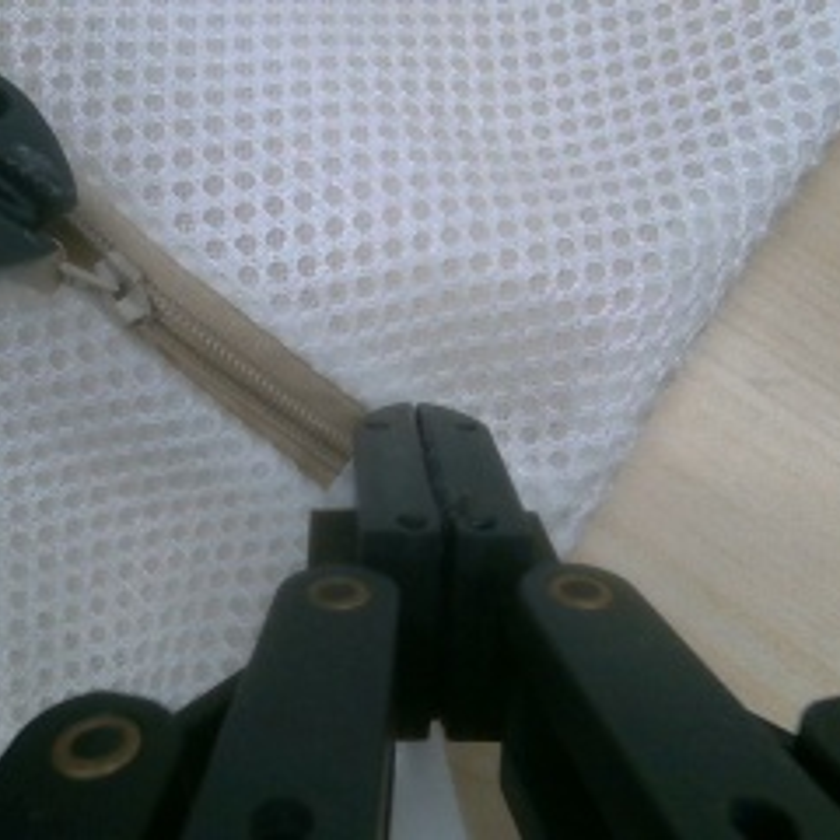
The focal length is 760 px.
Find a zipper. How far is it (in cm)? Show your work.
Position in the image: (117, 267)
Edge pixels: (181, 369), (234, 304)
Size in the image = sqrt((234 - 181)^2 + (369 - 304)^2) = 84 px
Physical size ≈ 1.2 cm
Depth = focal length * physical size / size in the image = 760 * 1.2 / 84 = 10.9 cm
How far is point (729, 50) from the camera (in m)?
0.111
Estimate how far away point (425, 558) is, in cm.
6.5
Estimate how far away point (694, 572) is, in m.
0.110
